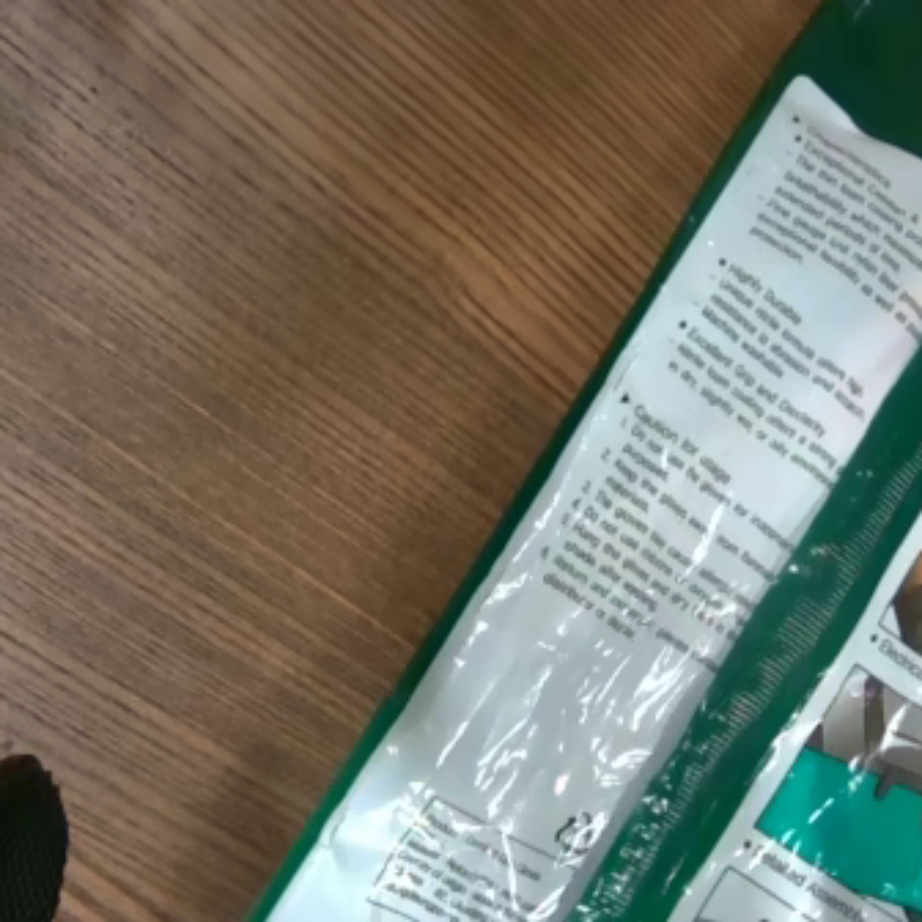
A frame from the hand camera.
### side-to-side offset of the package from fingertips
Answer in a sentence.
Lining my fingers up with the package takes a sideways move of 7.2 centimetres to the right.

### How far does the hand need to go straight ahead to be even with the package? Answer in a sentence.
The gripper's remaining advance to be level with the package is 9.3 centimetres.

